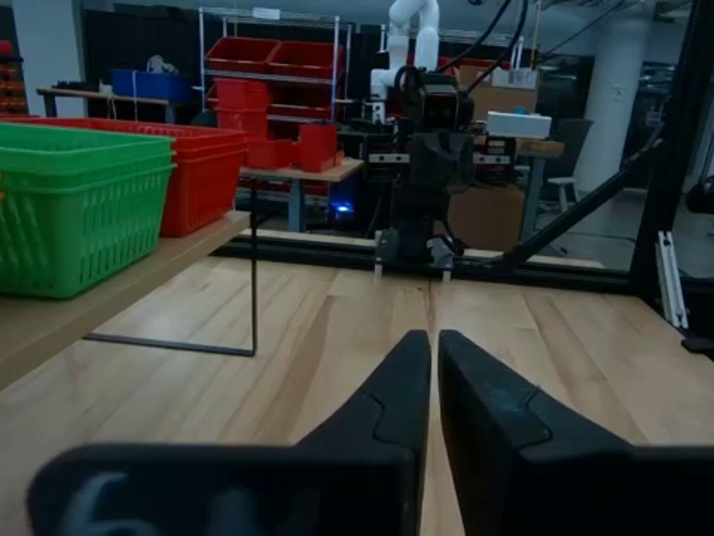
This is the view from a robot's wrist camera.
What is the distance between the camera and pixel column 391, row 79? 246.6 centimetres.
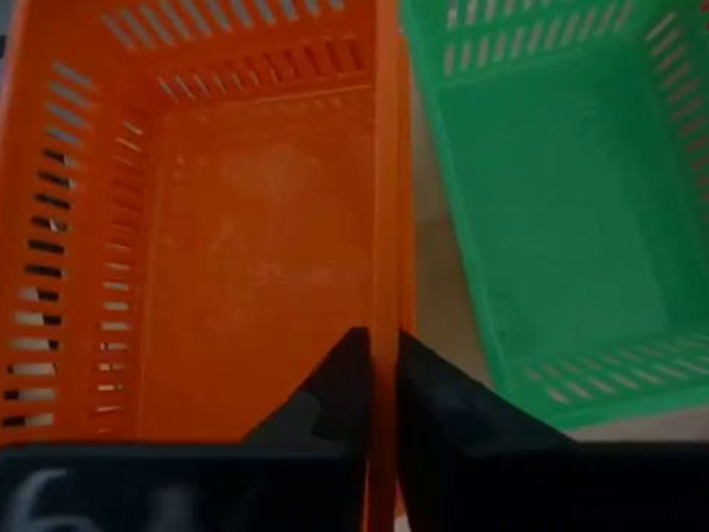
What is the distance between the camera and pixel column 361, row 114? 20.4 centimetres.
